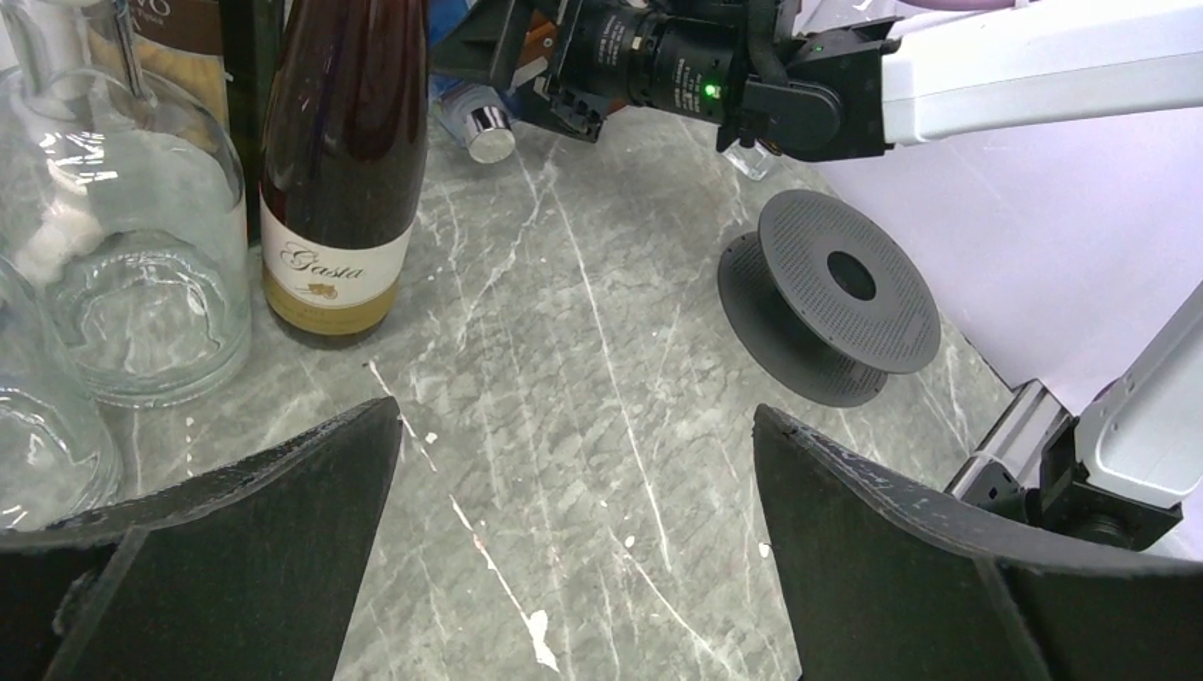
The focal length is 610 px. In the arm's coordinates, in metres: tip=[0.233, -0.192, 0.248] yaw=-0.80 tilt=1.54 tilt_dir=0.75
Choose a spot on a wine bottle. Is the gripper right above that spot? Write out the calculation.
Wine bottle: pixel (344, 134)
Where the gripper would land: (408, 621)
Error right in the picture ≈ -0.084 m
Error up in the picture ≈ 0.144 m
Picture right, in the arm's axes = (cos(yaw), sin(yaw)) = (cos(-0.80), sin(-0.80)) = (0.697, -0.717)
Picture up, in the arm's axes = (-sin(yaw), cos(yaw)) = (0.717, 0.697)
Move = error right × picture right + error up × picture up = -0.084 × (0.697, -0.717) + 0.144 × (0.717, 0.697) = (0.045, 0.161) m
New position = tip + move = (0.233, -0.192) + (0.045, 0.161) = (0.278, -0.031) m
Length of the move = √(0.045² + 0.161²) = 0.167 m
Lined up (within 0.02 m)? 0.167 ≥ 0.02, so no
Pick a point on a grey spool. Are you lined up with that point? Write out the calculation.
Grey spool: pixel (799, 361)
Where the gripper would land: (408, 621)
Error right in the picture ≈ 0.295 m
Error up in the picture ≈ 0.243 m
Picture right, in the arm's axes = (cos(yaw), sin(yaw)) = (cos(-0.80), sin(-0.80)) = (0.697, -0.717)
Picture up, in the arm's axes = (-sin(yaw), cos(yaw)) = (0.717, 0.697)
Move = error right × picture right + error up × picture up = 0.295 × (0.697, -0.717) + 0.243 × (0.717, 0.697) = (0.380, -0.042) m
New position = tip + move = (0.233, -0.192) + (0.380, -0.042) = (0.613, -0.234) m
Length of the move = √(0.380² + (-0.042)²) = 0.382 m
Lined up (within 0.02 m)? 0.382 ≥ 0.02, so no
